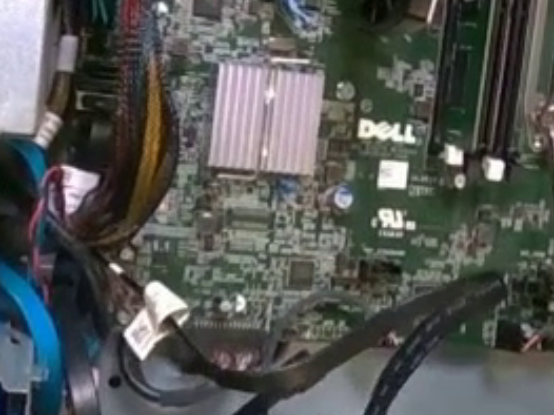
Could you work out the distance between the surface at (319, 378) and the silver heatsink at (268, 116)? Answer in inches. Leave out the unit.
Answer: 4.2
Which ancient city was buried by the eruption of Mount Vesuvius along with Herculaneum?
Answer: Pompeii
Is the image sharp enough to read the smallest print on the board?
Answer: No, the image is soft and slightly blurry, so the smallest print can't be read.
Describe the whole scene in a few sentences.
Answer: The photo looks down into an opened computer, showing a green Dell motherboard with a finned metal heatsink. Bundles of coloured wires run down the left side, and black cables cross the lower part. Memory slots are visible at the upper right.
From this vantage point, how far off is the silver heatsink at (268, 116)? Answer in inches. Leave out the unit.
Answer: 13.0
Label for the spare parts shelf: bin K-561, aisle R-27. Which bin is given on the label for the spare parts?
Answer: The label gives bin K-561.
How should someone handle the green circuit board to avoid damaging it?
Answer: Ground yourself against static first and hold it only by its edges.
